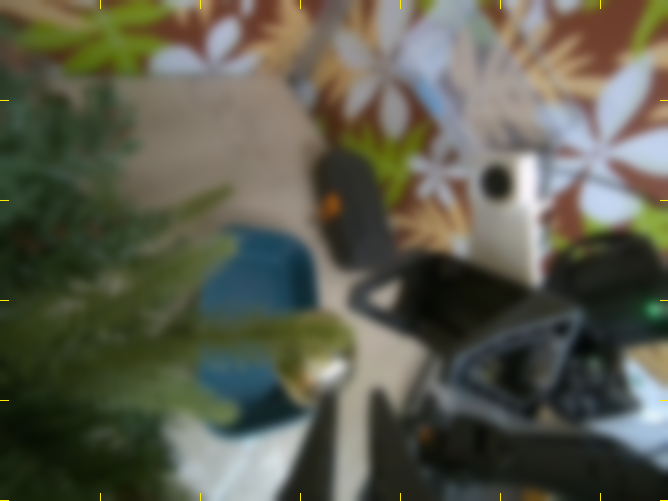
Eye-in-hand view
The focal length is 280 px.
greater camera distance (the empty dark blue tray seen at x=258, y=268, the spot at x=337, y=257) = The spot at x=337, y=257
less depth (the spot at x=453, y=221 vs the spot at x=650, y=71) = The spot at x=650, y=71
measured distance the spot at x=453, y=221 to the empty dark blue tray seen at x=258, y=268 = 17.3in
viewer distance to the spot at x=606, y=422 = 8.8in
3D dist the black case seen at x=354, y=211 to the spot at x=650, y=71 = 18.8in
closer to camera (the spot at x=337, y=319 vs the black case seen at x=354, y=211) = The spot at x=337, y=319
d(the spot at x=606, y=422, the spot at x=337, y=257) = 16.4in
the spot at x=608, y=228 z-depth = 17.8in
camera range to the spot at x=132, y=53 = 17.5in
